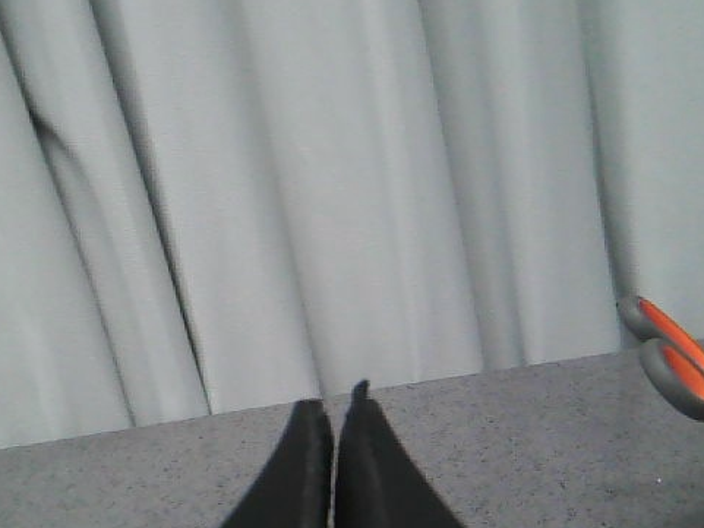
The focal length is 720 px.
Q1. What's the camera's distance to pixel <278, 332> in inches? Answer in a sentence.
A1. In camera coordinates, pixel <278, 332> has a depth of 26.2 in.

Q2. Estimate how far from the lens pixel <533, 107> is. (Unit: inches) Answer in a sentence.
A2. In this image, the depth of pixel <533, 107> is roughly 24.3 in.

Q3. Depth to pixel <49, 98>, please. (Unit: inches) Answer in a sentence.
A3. From where the picture was taken, pixel <49, 98> is about 23.0 in away.

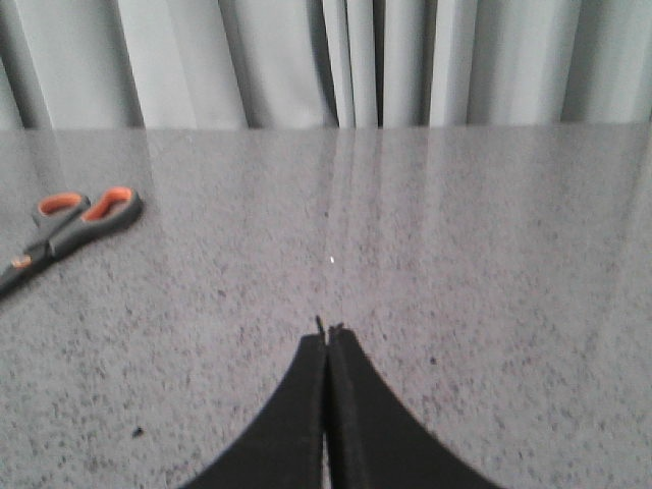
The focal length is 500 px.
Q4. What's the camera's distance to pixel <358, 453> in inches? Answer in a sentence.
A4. In camera coordinates, pixel <358, 453> has a depth of 2.7 in.

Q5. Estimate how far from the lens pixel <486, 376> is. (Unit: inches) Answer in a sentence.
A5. In this image, the depth of pixel <486, 376> is roughly 8.9 in.

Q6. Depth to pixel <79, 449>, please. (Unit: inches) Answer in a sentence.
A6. From where the picture was taken, pixel <79, 449> is about 7.7 in away.

